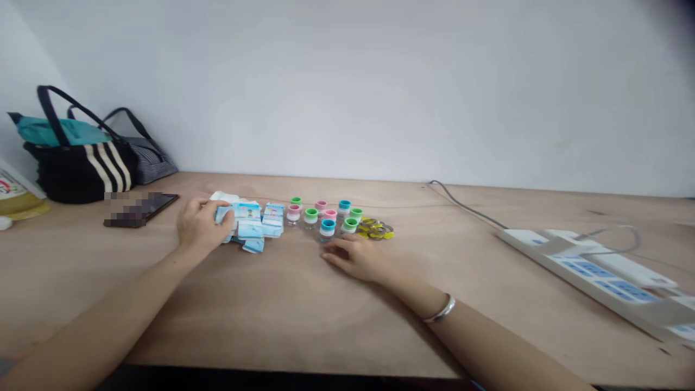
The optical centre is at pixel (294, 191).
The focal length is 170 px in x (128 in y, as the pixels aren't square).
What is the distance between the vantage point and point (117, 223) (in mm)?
395

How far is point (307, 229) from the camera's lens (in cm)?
39.9

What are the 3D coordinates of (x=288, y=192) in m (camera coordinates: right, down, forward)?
(-0.018, 0.005, 0.559)

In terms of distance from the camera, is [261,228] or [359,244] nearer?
[359,244]

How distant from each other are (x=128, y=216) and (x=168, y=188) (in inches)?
6.60

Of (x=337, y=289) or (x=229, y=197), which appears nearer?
(x=337, y=289)

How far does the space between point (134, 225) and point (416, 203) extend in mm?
776

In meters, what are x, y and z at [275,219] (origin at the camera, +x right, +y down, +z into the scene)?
(-0.041, 0.079, 0.371)

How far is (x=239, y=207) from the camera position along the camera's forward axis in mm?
375

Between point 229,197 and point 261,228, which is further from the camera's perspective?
point 229,197

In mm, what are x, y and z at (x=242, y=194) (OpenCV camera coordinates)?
(-161, 11, 532)

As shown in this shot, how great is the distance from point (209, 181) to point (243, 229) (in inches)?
14.05

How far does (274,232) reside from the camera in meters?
0.340

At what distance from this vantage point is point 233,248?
1.135ft

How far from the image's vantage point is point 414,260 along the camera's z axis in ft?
1.134

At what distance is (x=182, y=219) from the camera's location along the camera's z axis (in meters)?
0.270

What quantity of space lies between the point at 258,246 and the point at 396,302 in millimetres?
246

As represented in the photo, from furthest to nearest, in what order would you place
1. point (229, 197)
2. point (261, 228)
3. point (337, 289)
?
point (229, 197), point (261, 228), point (337, 289)

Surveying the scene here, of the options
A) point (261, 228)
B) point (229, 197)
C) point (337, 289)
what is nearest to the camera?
point (337, 289)

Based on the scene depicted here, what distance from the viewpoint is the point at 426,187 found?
663 millimetres

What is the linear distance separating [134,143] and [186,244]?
1.731 ft

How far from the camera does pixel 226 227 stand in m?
0.292

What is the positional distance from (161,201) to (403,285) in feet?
1.910
